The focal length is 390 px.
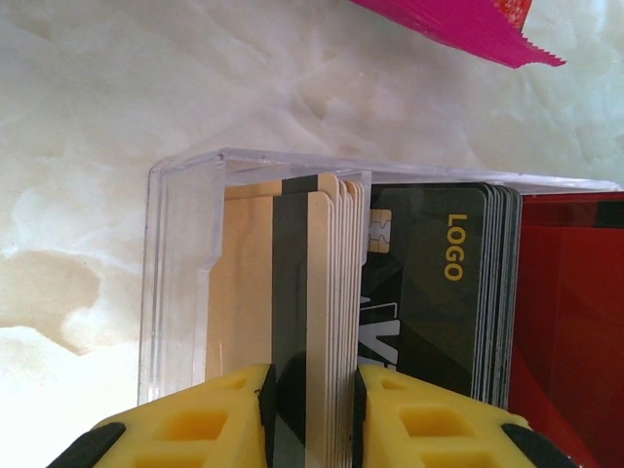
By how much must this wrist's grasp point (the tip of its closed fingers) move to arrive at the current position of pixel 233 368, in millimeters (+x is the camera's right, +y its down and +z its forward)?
(-22, 0, 11)

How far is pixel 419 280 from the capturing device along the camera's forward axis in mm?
89

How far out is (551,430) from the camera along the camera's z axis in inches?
3.48

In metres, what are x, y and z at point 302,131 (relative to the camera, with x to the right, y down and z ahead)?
(-0.003, -0.038, 0.136)

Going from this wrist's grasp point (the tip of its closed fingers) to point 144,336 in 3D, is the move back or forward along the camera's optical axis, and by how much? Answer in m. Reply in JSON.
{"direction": "forward", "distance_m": 0.029}

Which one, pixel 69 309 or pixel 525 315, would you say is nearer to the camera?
pixel 525 315

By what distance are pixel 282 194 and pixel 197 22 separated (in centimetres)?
7.6

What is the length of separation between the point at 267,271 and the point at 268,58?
8.0 cm

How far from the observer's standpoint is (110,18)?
4.57 inches

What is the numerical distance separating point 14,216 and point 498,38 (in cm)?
15.2

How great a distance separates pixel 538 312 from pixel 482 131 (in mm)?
94

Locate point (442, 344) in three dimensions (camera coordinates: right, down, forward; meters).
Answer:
(0.029, 0.024, 0.085)

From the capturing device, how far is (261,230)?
0.307 feet

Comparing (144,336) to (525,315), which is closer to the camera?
(525,315)

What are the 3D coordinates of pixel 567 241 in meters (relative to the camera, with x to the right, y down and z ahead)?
(0.059, 0.001, 0.088)

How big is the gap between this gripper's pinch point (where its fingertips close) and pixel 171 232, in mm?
65

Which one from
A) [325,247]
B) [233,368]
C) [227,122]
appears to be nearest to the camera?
[325,247]

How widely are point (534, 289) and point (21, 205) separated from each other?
5.58 inches

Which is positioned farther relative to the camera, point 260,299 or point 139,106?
point 139,106

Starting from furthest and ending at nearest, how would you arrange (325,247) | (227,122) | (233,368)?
1. (227,122)
2. (233,368)
3. (325,247)

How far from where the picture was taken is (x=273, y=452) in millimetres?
92

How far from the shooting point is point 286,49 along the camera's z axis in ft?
0.436

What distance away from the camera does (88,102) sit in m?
0.115

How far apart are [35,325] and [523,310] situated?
13.6cm

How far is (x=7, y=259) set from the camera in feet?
0.363

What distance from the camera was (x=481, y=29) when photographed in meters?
0.112

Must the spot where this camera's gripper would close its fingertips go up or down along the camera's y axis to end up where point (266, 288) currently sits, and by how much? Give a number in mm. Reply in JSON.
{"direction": "up", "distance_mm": 23}
